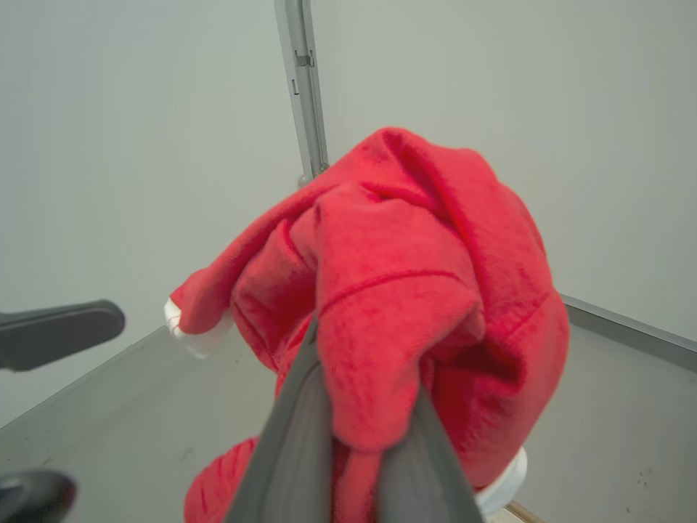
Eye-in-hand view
### Which is the more faraway one, the spot at 677,415 or the spot at 62,101?
spot at 677,415

### Which is the more faraway one, the spot at 72,33 or the spot at 483,79?
spot at 483,79

### Which is the more faraway one, the spot at 27,296 or the spot at 273,195?
spot at 273,195

